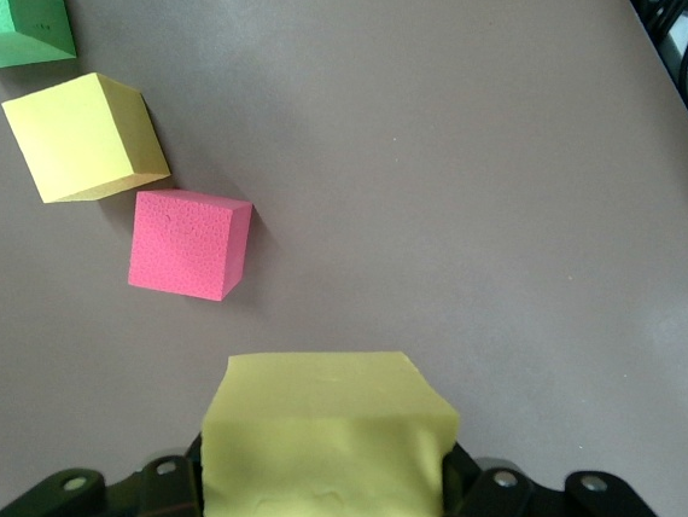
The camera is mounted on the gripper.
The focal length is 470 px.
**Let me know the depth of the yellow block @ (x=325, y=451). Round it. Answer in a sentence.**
I'd say 0.11 metres.

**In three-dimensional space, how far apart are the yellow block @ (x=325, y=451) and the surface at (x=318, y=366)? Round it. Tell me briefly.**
Around 0.04 metres.

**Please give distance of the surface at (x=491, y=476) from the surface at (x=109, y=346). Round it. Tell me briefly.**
About 0.34 metres apart.

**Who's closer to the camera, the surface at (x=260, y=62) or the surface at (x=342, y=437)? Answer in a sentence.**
The surface at (x=342, y=437) is closer.

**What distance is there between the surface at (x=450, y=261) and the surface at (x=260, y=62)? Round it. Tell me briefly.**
Approximately 0.20 metres.

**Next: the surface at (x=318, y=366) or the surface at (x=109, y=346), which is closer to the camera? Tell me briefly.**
the surface at (x=318, y=366)

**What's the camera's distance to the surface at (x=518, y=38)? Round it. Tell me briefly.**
Approximately 0.33 metres.

